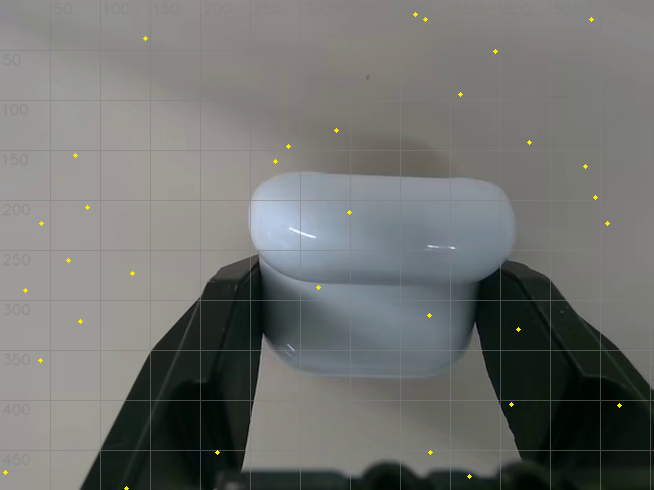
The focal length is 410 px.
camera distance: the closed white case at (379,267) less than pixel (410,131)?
Yep
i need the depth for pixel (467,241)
Approximately 7.3 cm
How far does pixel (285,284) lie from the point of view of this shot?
Approximately 8.4 cm
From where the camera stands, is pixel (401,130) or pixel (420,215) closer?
Pixel (420,215)
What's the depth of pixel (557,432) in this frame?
Approximately 6.5 cm
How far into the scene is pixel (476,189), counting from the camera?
Approximately 7.7 cm
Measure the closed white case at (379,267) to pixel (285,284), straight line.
Approximately 2.1 cm
